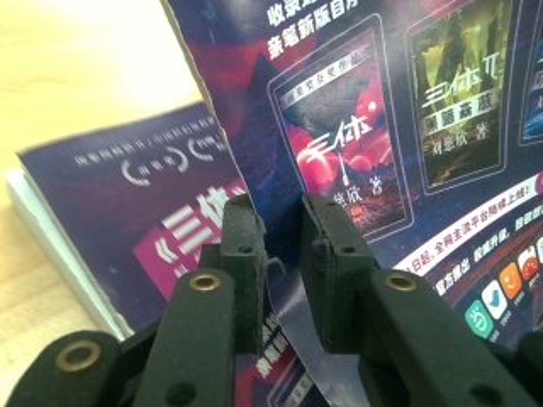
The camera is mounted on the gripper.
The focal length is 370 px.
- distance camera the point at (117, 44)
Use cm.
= 23.6
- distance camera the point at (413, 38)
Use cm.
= 10.0
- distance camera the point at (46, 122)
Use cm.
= 18.2
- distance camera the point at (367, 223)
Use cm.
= 12.5
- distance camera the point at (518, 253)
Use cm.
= 15.9
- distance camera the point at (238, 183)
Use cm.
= 16.6
